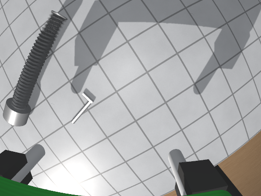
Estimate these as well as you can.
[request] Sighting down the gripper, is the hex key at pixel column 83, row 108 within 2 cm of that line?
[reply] no
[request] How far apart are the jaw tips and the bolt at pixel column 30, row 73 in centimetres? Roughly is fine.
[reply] 10 cm
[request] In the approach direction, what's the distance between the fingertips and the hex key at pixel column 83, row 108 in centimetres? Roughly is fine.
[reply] 4 cm
